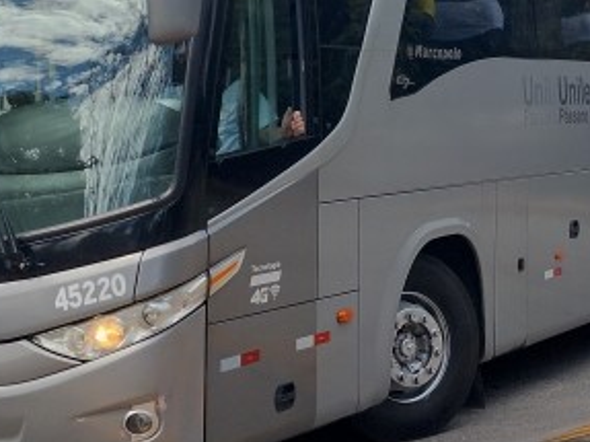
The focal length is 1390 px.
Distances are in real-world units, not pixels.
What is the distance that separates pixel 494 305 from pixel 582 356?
2.67 meters

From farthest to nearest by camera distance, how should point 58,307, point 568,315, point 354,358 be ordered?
point 568,315 → point 354,358 → point 58,307

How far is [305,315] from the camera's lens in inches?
279

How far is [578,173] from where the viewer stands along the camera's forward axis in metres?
10.2

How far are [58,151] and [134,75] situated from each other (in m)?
0.50

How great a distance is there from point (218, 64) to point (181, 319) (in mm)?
1208

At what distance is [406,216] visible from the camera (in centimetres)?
800

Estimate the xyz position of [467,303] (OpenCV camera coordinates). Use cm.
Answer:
(106, 50, 861)

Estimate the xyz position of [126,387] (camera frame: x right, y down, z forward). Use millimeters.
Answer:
(-744, 732, 6184)

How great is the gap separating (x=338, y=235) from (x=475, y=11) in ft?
7.22

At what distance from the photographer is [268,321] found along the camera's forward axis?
22.4 ft

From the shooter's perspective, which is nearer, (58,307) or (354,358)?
(58,307)

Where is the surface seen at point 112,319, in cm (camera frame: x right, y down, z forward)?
(-81, 44, 619)

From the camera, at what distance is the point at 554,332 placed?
32.4 feet

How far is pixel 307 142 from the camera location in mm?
7140

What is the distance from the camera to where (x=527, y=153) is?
31.0 ft

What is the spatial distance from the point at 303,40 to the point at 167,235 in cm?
146

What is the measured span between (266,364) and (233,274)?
1.70ft

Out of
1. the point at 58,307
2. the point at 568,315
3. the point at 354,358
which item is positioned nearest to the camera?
the point at 58,307

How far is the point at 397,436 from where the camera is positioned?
27.3ft

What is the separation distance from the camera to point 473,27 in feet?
28.7

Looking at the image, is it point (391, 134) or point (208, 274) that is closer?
point (208, 274)
